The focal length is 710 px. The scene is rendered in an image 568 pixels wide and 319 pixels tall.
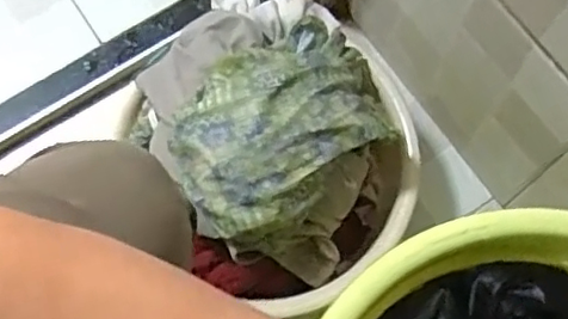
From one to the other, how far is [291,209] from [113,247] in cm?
31.5

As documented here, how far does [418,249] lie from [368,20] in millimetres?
402

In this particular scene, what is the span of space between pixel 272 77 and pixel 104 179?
30.1 centimetres

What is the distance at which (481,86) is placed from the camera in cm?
72.6

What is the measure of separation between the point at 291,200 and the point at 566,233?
0.221m

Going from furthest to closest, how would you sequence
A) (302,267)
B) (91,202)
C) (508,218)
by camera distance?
1. (302,267)
2. (508,218)
3. (91,202)

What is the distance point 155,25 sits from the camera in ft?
2.824

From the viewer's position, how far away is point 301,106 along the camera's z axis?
1.992 feet

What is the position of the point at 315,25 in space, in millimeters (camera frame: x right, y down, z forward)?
(31, -129, 681)

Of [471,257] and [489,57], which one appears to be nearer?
[471,257]

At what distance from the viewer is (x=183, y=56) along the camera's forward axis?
2.302ft

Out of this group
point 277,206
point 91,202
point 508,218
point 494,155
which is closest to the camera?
point 91,202

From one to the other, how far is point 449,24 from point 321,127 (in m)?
0.208

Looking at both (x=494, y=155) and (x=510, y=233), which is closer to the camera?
(x=510, y=233)

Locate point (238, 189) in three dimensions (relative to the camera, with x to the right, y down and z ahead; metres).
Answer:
(-0.039, 0.025, 0.605)

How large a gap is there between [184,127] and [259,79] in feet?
0.257

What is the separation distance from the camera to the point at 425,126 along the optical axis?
815mm

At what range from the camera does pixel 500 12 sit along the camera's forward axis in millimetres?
610

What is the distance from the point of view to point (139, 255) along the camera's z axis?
0.310 m

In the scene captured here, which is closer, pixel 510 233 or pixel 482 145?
pixel 510 233

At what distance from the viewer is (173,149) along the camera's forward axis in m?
0.631

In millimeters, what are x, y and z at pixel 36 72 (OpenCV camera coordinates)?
(-325, -114, 926)

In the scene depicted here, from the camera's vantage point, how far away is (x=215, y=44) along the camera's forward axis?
69.8 centimetres
